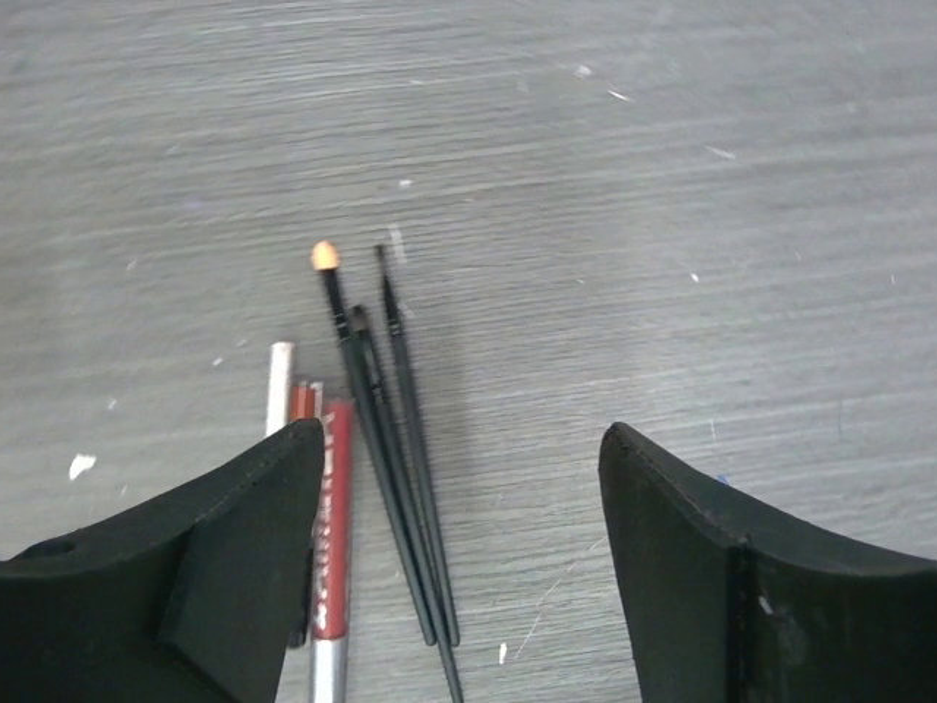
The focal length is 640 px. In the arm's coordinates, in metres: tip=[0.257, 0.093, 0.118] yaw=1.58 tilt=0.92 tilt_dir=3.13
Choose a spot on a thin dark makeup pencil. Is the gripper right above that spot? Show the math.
Thin dark makeup pencil: at (406, 377)
Going straight down, the gripper lands at: (454, 416)
Offset right in the image ≈ -0.019 m
Offset up in the image ≈ 0.016 m
Image right, in the arm's axes = (cos(yaw), sin(yaw)) = (cos(1.58), sin(1.58)) = (-0.009, 1.000)
Image up, in the arm's axes = (-sin(yaw), cos(yaw)) = (-1.000, -0.009)
Move = offset right * image right + offset up * image up = -0.019 * (-0.009, 1.000) + 0.016 * (-1.000, -0.009) = (-0.016, -0.019) m
New position = tip + move = (0.257, 0.093) + (-0.016, -0.019) = (0.241, 0.074) m
Distance to move = sqrt((-0.016)^2 + (-0.019)^2) = 0.025 m
Lined up (within 0.02 m)? 0.025 >= 0.02, so no
